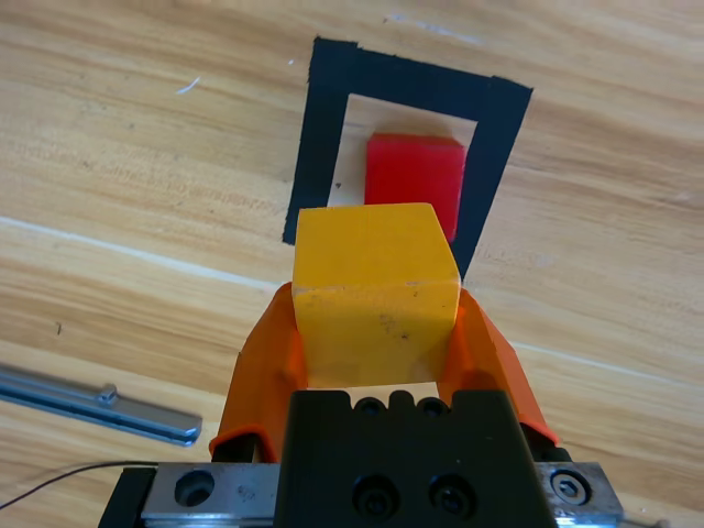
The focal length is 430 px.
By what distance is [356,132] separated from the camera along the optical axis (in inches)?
8.34

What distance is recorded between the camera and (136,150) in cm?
22.7

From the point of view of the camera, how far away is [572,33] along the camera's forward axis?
0.185 m

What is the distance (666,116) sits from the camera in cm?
19.4

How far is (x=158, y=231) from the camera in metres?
0.245

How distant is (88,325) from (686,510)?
414 millimetres

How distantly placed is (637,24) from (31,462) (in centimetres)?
47.9

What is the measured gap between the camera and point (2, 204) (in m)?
0.248

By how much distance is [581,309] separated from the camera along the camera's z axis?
0.775ft

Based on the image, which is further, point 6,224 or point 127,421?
point 127,421

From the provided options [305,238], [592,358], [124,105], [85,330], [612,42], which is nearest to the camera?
[305,238]

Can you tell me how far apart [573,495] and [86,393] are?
31.3 cm

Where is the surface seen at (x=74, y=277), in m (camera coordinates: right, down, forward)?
(-0.171, 0.003, 0.264)

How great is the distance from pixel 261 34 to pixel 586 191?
17.4 cm

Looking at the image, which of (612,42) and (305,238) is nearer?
(305,238)

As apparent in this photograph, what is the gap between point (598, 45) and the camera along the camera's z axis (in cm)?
18.6

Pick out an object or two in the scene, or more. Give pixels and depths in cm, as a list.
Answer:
- metal strip (100,402): 28.9 cm
- red cube (415,179): 17.7 cm
- black tape square (327,132): 21.3 cm
- yellow cube (374,288): 11.2 cm

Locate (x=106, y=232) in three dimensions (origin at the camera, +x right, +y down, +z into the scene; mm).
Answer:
(-143, -24, 249)
